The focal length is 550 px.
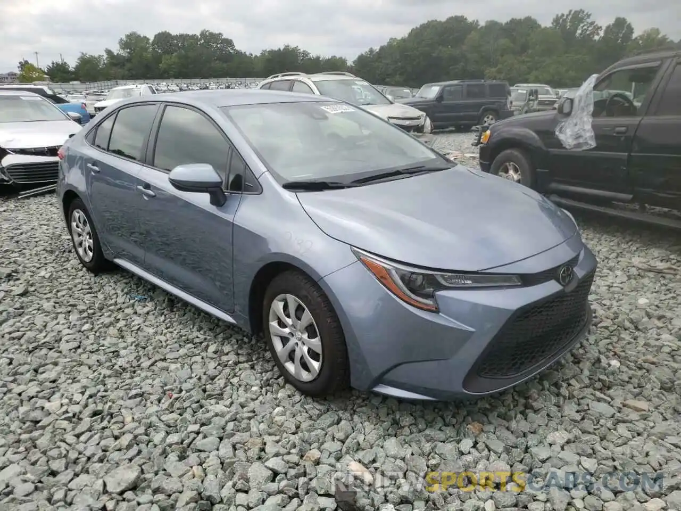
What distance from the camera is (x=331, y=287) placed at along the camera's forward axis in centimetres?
263

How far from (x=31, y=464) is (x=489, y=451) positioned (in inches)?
86.4

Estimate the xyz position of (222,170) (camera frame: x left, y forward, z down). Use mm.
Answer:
(721, 3354, -520)

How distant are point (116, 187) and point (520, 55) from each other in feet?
261

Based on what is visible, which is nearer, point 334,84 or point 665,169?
point 665,169

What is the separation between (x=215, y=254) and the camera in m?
3.32

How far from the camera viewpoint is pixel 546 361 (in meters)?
2.78

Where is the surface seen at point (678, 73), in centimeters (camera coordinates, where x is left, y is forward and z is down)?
(-313, 510, -169)

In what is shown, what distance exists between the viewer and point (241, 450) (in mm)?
2693

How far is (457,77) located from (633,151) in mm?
75349

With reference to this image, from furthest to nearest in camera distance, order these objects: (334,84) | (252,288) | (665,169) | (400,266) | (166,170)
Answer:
1. (334,84)
2. (665,169)
3. (166,170)
4. (252,288)
5. (400,266)

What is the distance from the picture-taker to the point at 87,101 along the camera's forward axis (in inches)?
913

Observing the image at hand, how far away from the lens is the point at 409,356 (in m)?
2.54

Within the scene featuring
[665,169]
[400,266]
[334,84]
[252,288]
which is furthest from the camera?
[334,84]

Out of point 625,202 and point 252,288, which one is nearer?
point 252,288

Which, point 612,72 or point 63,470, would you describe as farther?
point 612,72

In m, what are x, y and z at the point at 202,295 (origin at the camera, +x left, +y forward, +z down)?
(0.89, 3.55, 0.26)

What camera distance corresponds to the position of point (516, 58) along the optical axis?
71.6 meters

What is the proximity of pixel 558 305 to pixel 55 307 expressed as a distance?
3764 millimetres

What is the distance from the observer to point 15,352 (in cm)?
374

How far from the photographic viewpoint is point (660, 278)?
4.70m

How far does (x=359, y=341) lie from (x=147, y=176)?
2.16 m

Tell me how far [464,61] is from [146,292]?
8072cm
